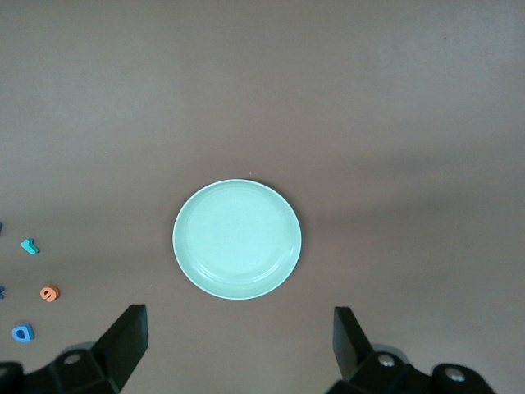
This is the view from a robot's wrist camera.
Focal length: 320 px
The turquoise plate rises 2.0 centimeters from the table.
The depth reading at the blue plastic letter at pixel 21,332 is 55.1 centimeters.
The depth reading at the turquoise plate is 50.4 centimeters.
